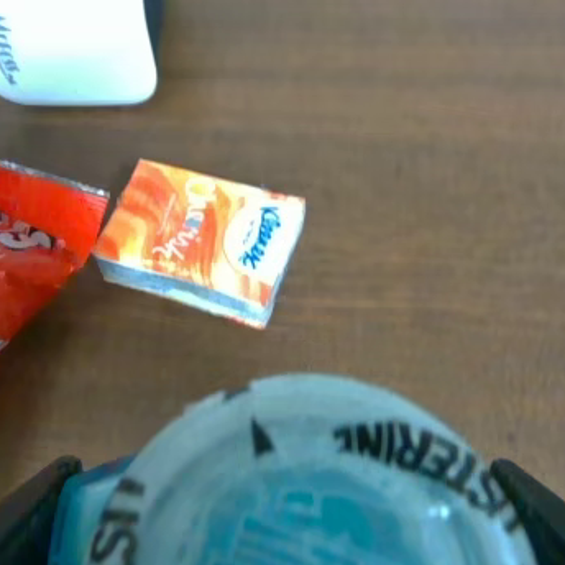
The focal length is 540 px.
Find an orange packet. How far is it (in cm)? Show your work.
Location: (197, 238)
Endpoints: (179, 299), (217, 179)
Apparent span = √((217 - 179)² + (299 - 179)²) = 126 px
Physical span ≈ 5.3 cm
Depth = focal length · physical span / apparent span = 540 · 5.3 / 126 = 22.7 cm
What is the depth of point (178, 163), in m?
0.27
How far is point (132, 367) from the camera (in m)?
0.22
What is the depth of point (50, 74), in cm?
26.1
